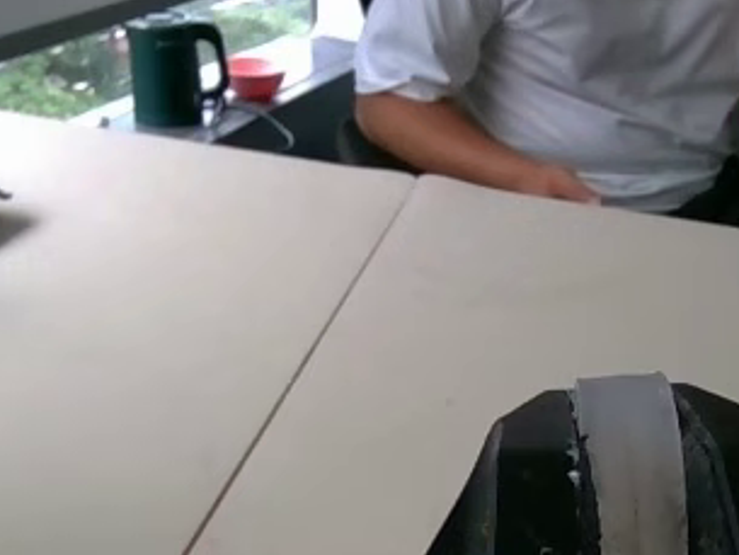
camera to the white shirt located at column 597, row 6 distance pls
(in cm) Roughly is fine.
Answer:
About 97 cm
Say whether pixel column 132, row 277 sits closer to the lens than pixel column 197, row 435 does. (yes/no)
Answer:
No
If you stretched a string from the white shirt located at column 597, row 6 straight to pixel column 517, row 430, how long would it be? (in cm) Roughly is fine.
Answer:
About 96 cm
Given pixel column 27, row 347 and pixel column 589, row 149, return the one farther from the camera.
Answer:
Pixel column 589, row 149
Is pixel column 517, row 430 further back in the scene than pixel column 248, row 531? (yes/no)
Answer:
No
